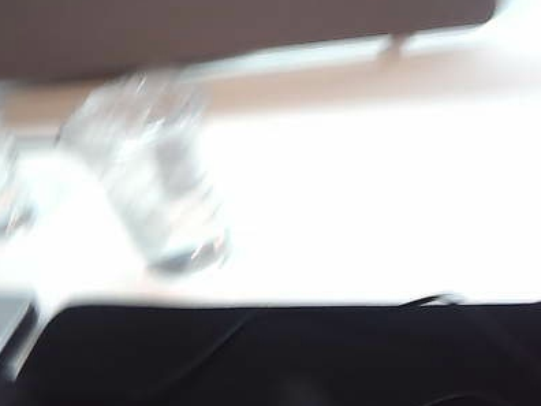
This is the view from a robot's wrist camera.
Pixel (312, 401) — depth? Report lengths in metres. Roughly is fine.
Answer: about 0.33 metres
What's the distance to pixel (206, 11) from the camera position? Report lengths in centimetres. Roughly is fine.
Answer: about 63 centimetres
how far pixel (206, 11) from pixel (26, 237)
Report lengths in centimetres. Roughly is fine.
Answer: about 29 centimetres
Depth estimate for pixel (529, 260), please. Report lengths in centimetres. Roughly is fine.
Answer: about 38 centimetres
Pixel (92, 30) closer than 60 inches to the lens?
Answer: yes
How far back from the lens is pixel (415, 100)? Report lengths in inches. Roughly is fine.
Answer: about 22 inches
